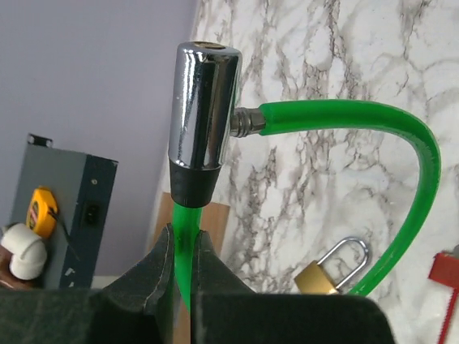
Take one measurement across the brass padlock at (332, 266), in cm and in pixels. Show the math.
Actual span ≈ 4.5 cm
Edges: (323, 257), (347, 281)
Apparent span = √((347 − 323)² + (281 − 257)²) = 34 px
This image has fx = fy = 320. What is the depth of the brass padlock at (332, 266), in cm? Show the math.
Distance from the camera = focal length × actual span ÷ apparent span = 320 × 4.5 ÷ 34 = 42.4 cm
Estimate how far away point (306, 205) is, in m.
0.491
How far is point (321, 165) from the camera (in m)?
0.483
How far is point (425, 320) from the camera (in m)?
0.357
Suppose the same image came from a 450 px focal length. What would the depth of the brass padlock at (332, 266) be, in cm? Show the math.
Distance from the camera = focal length × actual span ÷ apparent span = 450 × 4.5 ÷ 34 = 59.6 cm
